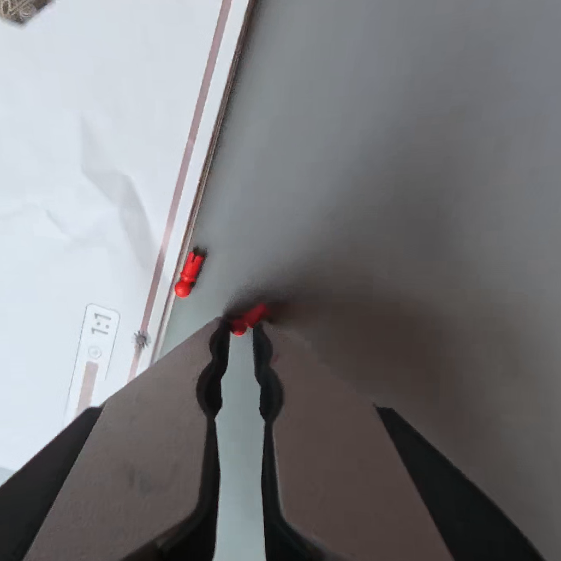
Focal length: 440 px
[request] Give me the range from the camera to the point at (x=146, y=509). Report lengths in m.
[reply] 0.065 meters
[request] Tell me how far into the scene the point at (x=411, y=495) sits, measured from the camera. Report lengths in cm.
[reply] 7.2 centimeters
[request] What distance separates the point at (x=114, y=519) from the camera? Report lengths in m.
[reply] 0.063 meters
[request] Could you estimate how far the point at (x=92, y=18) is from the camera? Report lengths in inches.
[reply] 5.1 inches
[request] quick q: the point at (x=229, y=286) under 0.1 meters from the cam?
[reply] No
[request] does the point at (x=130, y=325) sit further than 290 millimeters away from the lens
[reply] No
